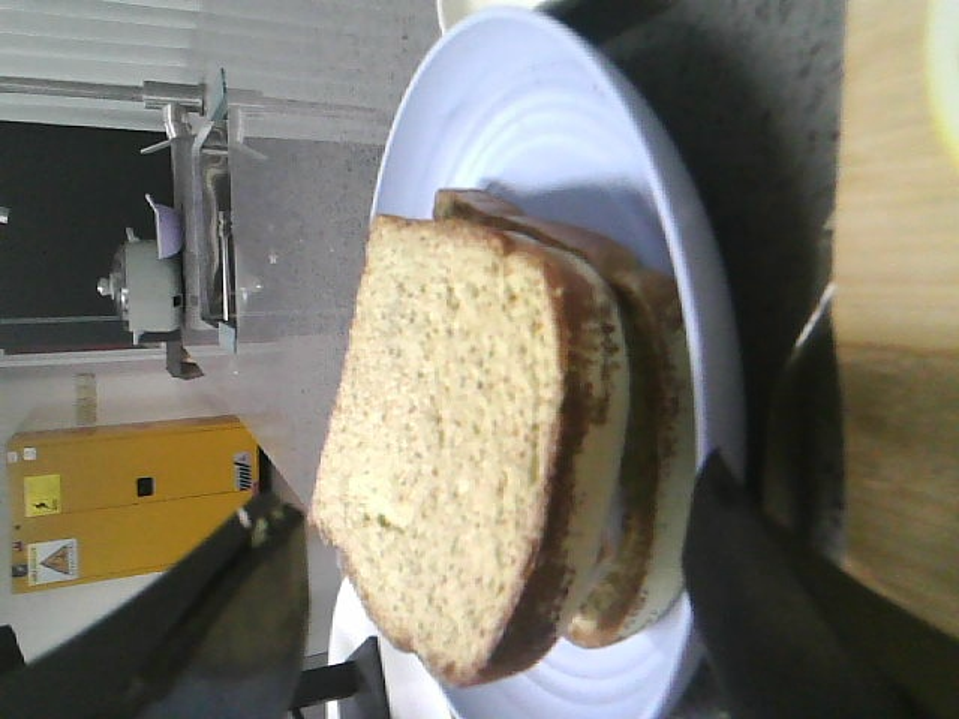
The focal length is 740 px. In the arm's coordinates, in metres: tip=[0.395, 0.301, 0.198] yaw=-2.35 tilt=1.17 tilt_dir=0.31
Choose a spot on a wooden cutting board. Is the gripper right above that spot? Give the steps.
Wooden cutting board: at (896, 202)
Where the gripper would land: (807, 510)
Gap right in the image ~ 0.031 m
Gap up in the image ~ 0.051 m
Image right, in the arm's axes = (cos(yaw), sin(yaw)) = (cos(-2.35), sin(-2.35)) = (-0.703, -0.711)
Image up, in the arm's axes = (-sin(yaw), cos(yaw)) = (0.711, -0.703)
Move = gap right * image right + gap up * image up = 0.031 * (-0.703, -0.711) + 0.051 * (0.711, -0.703) = (0.014, -0.058) m
New position = tip + move = (0.395, 0.301) + (0.014, -0.058) = (0.409, 0.243) m
Distance to move = sqrt(0.014**2 + (-0.058)**2) = 0.060 m
Lined up (within 0.02 m)? 0.060 >= 0.02, so no
